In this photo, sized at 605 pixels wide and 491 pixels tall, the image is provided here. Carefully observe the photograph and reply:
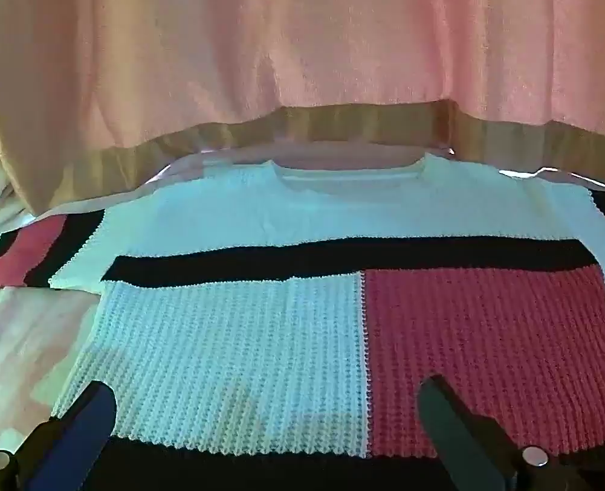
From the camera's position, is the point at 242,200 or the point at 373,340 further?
the point at 242,200

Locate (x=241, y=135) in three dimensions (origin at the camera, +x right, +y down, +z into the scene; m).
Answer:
(-0.076, -0.142, 0.459)

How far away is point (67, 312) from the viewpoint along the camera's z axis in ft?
1.064

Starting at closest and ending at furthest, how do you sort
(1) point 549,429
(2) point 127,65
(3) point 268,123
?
(1) point 549,429 → (2) point 127,65 → (3) point 268,123

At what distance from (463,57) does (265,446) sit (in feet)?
1.431

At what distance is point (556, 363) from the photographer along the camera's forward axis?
0.220 m

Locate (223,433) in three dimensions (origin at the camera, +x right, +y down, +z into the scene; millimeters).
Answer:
(-49, 122, 216)

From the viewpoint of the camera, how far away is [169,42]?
356mm

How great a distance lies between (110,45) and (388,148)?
1.175 ft

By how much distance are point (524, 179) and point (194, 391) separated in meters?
0.417

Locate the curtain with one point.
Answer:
(265, 30)

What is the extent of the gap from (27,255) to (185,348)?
0.307m

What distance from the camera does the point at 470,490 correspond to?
0.242 feet

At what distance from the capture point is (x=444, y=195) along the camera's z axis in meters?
0.378

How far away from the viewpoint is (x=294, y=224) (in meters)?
0.363

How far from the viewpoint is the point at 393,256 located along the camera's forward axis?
0.319 meters

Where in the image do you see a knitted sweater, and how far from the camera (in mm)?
[240, 337], 275 mm

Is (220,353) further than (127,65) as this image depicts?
No

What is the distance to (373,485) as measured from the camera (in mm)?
184
